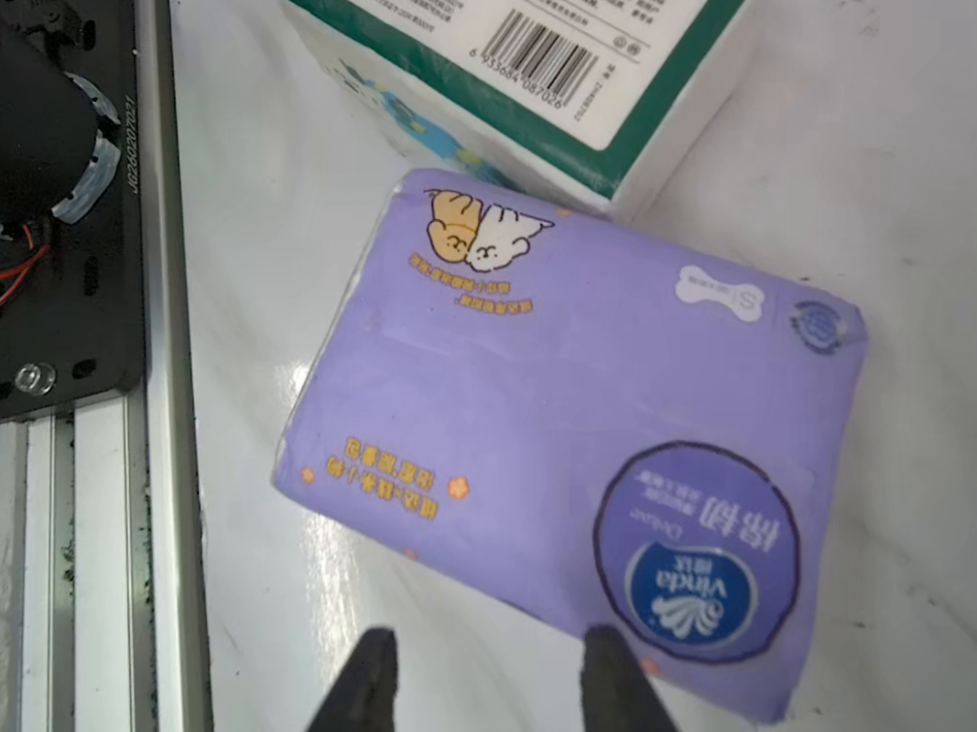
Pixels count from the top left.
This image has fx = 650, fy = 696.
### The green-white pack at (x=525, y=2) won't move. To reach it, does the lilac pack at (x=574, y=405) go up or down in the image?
up

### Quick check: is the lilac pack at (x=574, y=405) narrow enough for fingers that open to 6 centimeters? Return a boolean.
false

